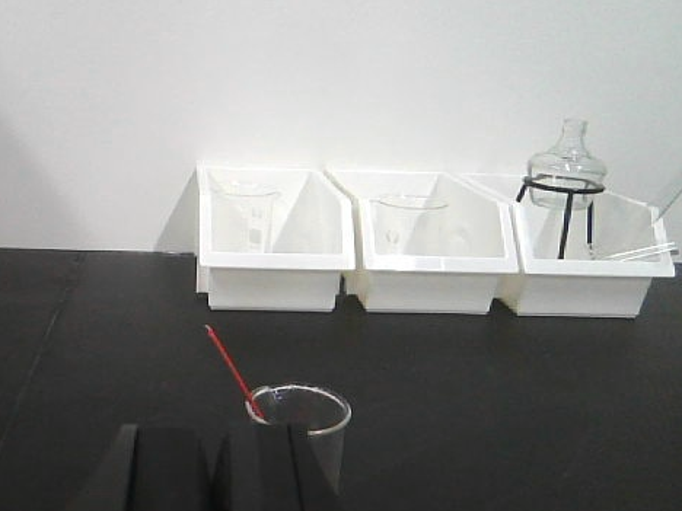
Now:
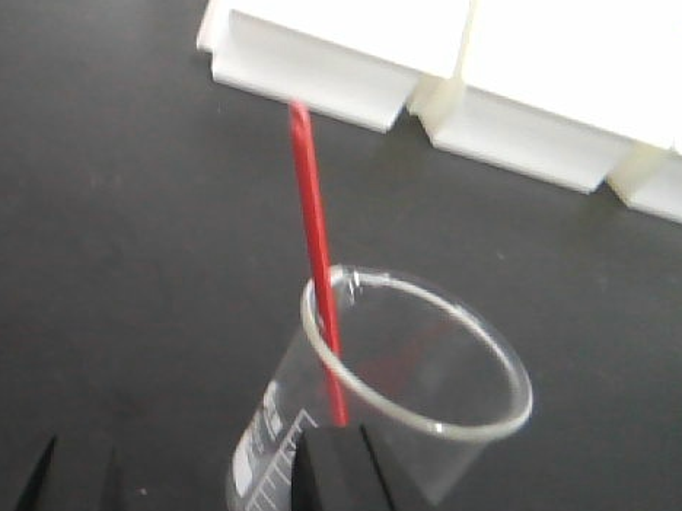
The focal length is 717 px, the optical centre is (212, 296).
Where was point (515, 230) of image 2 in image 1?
[427, 351]
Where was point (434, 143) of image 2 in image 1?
[367, 310]
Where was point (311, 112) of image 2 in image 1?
[279, 312]
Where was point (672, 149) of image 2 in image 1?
[521, 271]
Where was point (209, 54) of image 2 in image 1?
[205, 294]
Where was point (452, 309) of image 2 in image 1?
[323, 391]
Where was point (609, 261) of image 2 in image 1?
[499, 354]
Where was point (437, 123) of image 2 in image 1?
[365, 297]
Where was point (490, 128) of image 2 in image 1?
[399, 291]
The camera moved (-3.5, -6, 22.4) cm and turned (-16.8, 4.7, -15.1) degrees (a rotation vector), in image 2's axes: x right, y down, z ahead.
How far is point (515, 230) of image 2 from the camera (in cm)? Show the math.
In image 1: (427, 351)
Lens distortion: small
With the camera's turn undone = (427, 351) rotated by (16.8, -4.7, 15.1) degrees = (373, 188)
Parallax in x = 373 - 515 = -142 px
Pixels from centre = 373 - 212 = 161 px
Depth = (focal length * move right - pixels from centre * move ahead) / parallax = (717 * (-3.5) - 161 * 22.4) / (-142) = (-2509.5 - 3606.4) / (-142) = -6115.9 / (-142) = 43.1 cm
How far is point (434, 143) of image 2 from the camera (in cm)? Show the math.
In image 1: (367, 310)
Lens distortion: small
With the camera's turn undone = (367, 310) rotated by (16.8, -4.7, 15.1) degrees = (329, 132)
Parallax in x = 329 - 434 = -105 px
Pixels from centre = 329 - 212 = 117 px
Depth = (focal length * move right - pixels from centre * move ahead) / parallax = (717 * (-3.5) - 117 * 22.4) / (-105) = (-2509.5 - 2620.8) / (-105) = -5130.3 / (-105) = 48.9 cm
